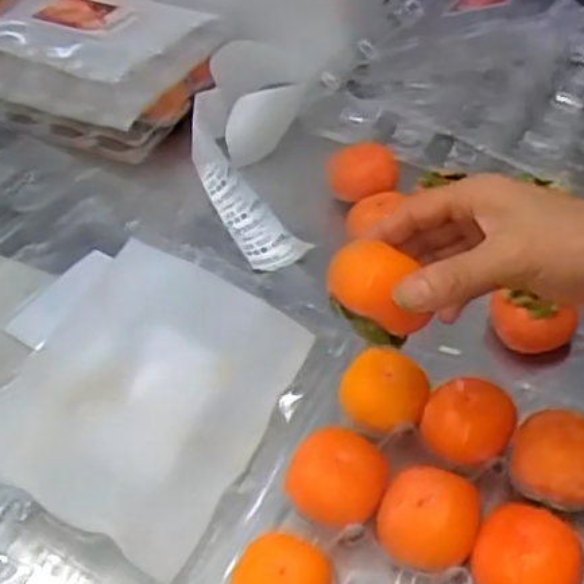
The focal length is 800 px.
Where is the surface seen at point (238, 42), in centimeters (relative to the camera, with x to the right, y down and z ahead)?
(-4.8, -22.3, 71.0)

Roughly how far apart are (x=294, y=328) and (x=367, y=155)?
0.16 meters

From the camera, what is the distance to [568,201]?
375mm

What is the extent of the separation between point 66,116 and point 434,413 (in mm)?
422

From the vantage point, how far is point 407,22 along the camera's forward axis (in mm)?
574

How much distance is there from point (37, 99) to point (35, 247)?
0.475 feet

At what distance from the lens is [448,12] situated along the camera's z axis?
61.7 cm

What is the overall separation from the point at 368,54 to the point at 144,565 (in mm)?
413

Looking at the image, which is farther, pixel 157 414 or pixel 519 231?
pixel 157 414

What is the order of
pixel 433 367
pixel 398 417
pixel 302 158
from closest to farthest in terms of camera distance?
pixel 398 417, pixel 433 367, pixel 302 158

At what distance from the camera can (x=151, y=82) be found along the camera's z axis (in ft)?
2.14

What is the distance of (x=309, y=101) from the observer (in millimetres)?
689

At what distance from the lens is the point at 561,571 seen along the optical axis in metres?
0.41

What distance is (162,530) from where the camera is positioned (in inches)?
18.03

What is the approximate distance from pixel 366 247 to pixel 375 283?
0.84 inches

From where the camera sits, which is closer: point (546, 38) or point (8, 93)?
point (546, 38)

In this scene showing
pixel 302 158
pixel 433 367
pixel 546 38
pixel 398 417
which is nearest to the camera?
pixel 398 417

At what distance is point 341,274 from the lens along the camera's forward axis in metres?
0.39

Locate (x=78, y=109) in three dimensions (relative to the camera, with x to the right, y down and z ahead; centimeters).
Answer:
(-18.4, -15.7, 68.3)

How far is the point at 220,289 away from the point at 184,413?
9.0cm

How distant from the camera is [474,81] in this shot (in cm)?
66.3

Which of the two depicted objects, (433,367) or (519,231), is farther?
(433,367)

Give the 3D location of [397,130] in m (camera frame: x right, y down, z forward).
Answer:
(0.092, -0.141, 0.699)
